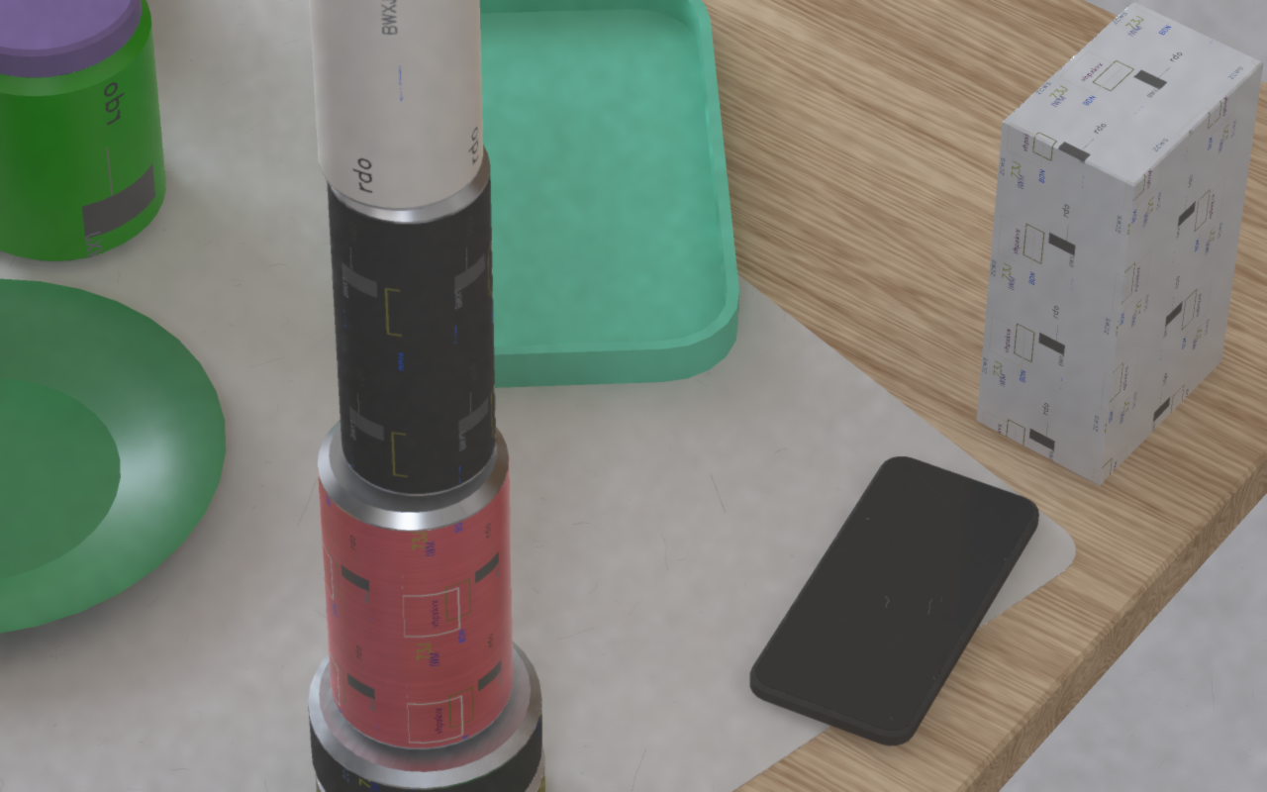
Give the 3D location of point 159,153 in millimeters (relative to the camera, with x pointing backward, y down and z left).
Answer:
(-1874, -103, 201)

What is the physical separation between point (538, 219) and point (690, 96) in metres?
0.10

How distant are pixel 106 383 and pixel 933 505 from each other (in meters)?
0.34

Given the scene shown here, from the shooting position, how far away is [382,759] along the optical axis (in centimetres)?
158.5

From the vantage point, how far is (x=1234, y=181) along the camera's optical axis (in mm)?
1754

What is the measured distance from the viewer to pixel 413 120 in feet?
4.53

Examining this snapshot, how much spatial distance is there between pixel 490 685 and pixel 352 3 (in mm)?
320

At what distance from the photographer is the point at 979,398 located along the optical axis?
1800 millimetres

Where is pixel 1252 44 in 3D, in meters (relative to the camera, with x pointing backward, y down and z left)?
(-3.161, -0.252, -0.443)

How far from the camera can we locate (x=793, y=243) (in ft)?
6.19

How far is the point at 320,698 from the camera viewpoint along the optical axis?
1605 mm

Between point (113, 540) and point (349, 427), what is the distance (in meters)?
0.28

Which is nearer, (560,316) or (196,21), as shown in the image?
(560,316)

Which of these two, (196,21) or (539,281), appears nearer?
(539,281)

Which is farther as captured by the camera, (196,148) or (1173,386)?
(196,148)

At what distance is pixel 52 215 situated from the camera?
1.85 m

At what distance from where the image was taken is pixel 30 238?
1857 mm
